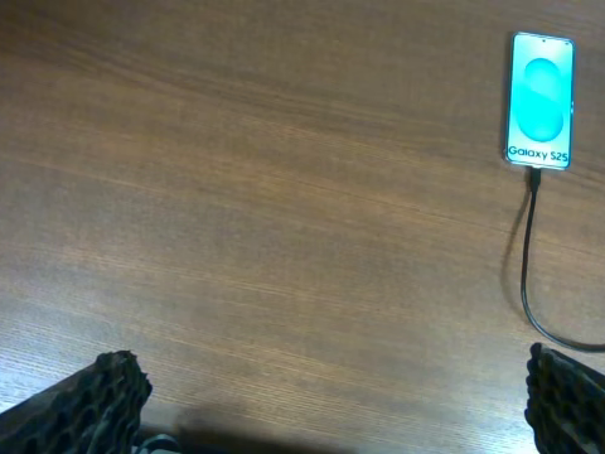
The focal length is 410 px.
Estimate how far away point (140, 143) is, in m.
0.395
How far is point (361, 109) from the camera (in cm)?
42.1
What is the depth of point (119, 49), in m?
0.404
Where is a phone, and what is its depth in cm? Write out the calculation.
Position in the image: (542, 80)
Opposite edges: (509, 99), (572, 103)
Size in the image = sqrt((572 - 509)^2 + (103 - 99)^2) = 63 px
Actual size ≈ 7.0 cm
Depth = focal length * actual size / size in the image = 410 * 7.0 / 63 = 45.6 cm
